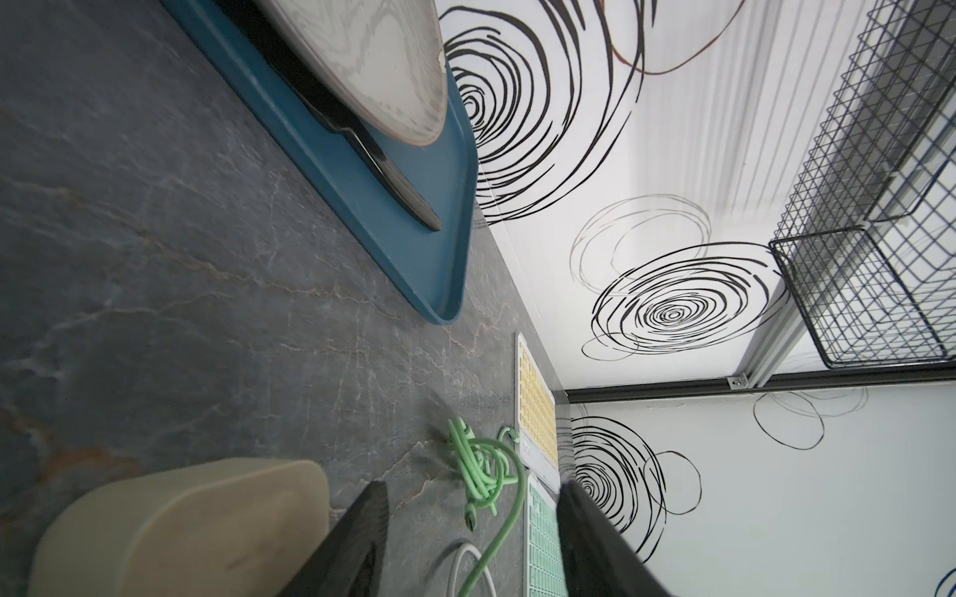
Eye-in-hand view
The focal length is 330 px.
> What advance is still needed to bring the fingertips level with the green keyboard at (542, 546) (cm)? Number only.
16.7
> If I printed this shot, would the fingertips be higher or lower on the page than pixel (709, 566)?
Higher
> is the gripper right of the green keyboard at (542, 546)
No
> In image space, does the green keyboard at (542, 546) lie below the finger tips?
Yes
